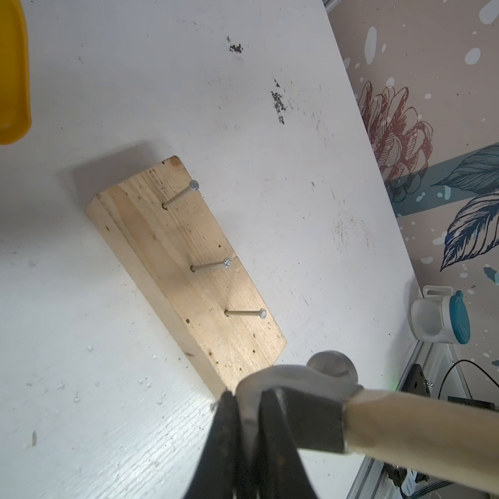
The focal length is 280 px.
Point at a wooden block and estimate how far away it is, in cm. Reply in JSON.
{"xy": [158, 240], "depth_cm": 22.0}
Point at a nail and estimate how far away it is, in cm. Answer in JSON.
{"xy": [228, 262], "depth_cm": 21.6}
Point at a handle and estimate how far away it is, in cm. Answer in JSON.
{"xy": [444, 290], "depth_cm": 58.7}
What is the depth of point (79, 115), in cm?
23.7
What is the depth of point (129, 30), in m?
0.284
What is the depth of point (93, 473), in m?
0.198
